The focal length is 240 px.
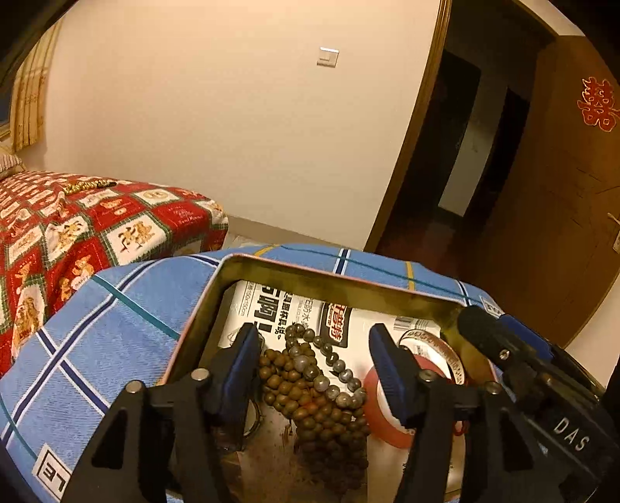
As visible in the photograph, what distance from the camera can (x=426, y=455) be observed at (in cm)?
4.1

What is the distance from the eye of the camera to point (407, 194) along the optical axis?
261.1cm

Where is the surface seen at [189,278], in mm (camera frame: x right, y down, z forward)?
(-104, 9, 184)

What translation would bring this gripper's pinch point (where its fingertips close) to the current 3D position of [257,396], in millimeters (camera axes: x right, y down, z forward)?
(-33, 45, -3)

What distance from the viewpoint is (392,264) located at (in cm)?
27.0

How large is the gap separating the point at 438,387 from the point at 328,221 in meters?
1.252

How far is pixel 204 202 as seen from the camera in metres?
0.418

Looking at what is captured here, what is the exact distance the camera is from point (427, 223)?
95.78 inches

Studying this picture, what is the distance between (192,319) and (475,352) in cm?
19.8

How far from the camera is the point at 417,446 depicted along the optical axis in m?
0.045

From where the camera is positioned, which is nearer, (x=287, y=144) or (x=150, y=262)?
(x=150, y=262)

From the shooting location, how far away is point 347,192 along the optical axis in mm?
1170

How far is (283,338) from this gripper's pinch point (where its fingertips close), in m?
0.046

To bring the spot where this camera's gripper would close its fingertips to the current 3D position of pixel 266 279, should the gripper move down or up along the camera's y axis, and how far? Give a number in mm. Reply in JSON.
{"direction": "up", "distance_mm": 25}

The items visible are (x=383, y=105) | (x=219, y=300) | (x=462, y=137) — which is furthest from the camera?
(x=462, y=137)

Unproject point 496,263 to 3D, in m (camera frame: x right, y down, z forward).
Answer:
(1.112, -0.022, 1.123)

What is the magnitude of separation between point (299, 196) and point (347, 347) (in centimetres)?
113.0

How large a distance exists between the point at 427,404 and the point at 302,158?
118.2cm

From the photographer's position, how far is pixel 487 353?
9.0cm

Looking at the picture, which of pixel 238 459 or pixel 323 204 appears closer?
pixel 238 459

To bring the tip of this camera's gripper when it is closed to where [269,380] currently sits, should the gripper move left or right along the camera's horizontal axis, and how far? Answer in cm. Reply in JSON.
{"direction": "left", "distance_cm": 2.4}

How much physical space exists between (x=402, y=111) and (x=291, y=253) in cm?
104.5

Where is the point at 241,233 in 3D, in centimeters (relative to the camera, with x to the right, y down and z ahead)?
(-42.6, -20.0, 139.4)

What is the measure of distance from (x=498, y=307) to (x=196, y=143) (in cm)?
141.9

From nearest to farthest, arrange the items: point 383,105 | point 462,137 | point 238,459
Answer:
point 238,459
point 383,105
point 462,137

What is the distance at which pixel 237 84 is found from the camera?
87.6cm
